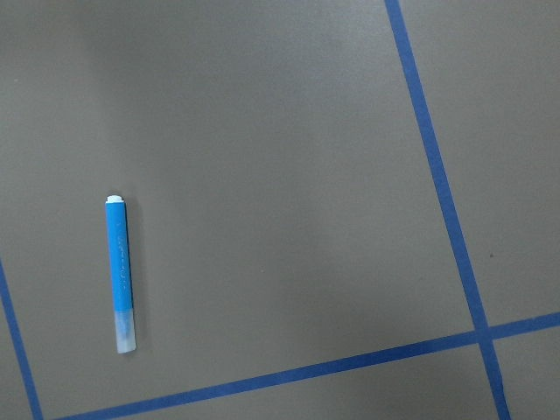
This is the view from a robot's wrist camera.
The z-distance from the camera to the spot at pixel <441, 255> is 31.3 centimeters.
Comparing how far the spot at pixel <85, 234> and the spot at pixel <521, 292> are from the camera, the nearer is the spot at pixel <521, 292>.
Seen from the camera, the spot at pixel <179, 182> lies at a depth of 34.6 centimeters.
Going straight from the spot at pixel <521, 292> to the spot at pixel <173, 45> covers 34.4 centimeters.
The spot at pixel <85, 234> lies at a distance from the spot at pixel <179, 182> of about 10.0 centimeters.
